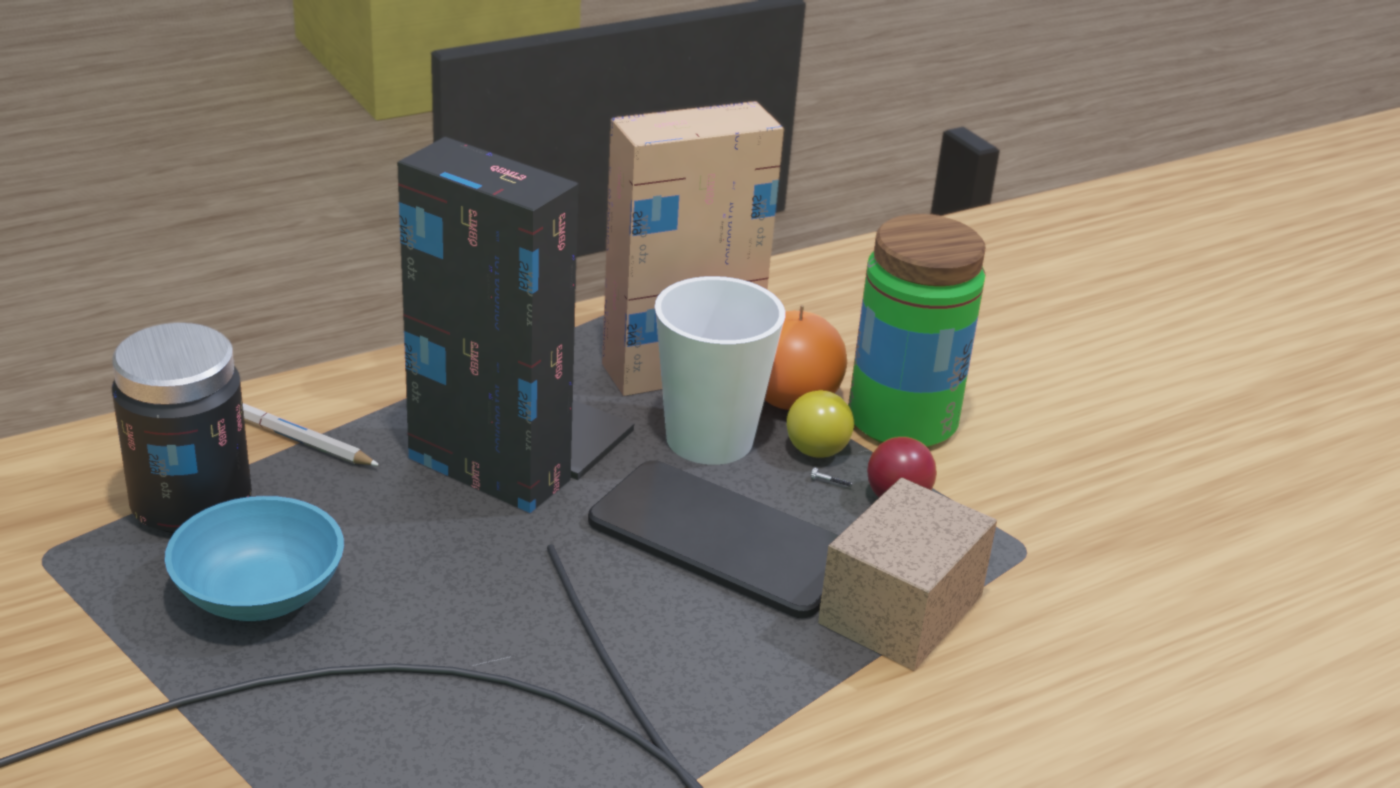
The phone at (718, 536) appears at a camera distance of 36.6 inches.
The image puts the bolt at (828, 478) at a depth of 38.9 inches.
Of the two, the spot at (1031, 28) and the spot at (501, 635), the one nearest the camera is the spot at (501, 635).
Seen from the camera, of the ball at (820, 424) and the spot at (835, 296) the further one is the spot at (835, 296).
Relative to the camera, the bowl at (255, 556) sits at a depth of 35.3 inches.
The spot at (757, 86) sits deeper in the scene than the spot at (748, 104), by 57.9 inches.
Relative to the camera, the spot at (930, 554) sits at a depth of 33.7 inches.
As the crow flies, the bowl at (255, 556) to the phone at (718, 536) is 9.8 inches.
